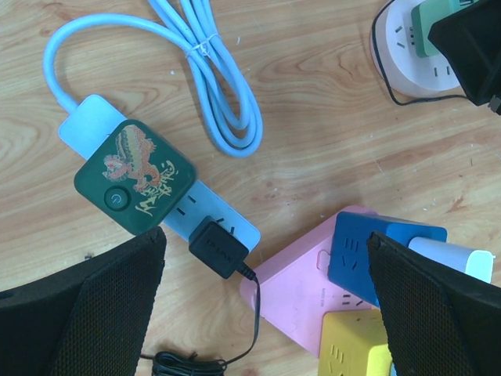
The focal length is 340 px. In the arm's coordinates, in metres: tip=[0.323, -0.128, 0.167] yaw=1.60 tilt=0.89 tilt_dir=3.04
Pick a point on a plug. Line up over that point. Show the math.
Plug: pixel (214, 246)
Where the gripper would land: (240, 214)
Error right in the picture ~ -0.021 m
Error up in the picture ~ -0.018 m
Picture right, in the arm's axes = (cos(yaw), sin(yaw)) = (cos(1.60), sin(1.60)) = (-0.029, 1.000)
Picture up, in the arm's axes = (-sin(yaw), cos(yaw)) = (-1.000, -0.029)
Move = error right * picture right + error up * picture up = -0.021 * (-0.029, 1.000) + (-0.018) * (-1.000, -0.029) = (0.019, -0.020) m
Target = tip + move = (0.323, -0.128) + (0.019, -0.020) = (0.342, -0.148) m
Distance to move = sqrt(0.019**2 + (-0.020)**2) = 0.028 m
Lined up already (within 0.02 m)? 0.028 >= 0.02, so no
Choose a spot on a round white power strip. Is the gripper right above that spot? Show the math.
Round white power strip: pixel (422, 77)
Where the gripper would land: (240, 214)
Error right in the picture ~ 0.158 m
Error up in the picture ~ 0.121 m
Picture right, in the arm's axes = (cos(yaw), sin(yaw)) = (cos(1.60), sin(1.60)) = (-0.029, 1.000)
Picture up, in the arm's axes = (-sin(yaw), cos(yaw)) = (-1.000, -0.029)
Move = error right * picture right + error up * picture up = 0.158 * (-0.029, 1.000) + 0.121 * (-1.000, -0.029) = (-0.126, 0.154) m
Target = tip + move = (0.323, -0.128) + (-0.126, 0.154) = (0.197, 0.026) m
Distance to move = sqrt((-0.126)**2 + 0.154**2) = 0.199 m
Lined up (within 0.02 m)? 0.199 >= 0.02, so no
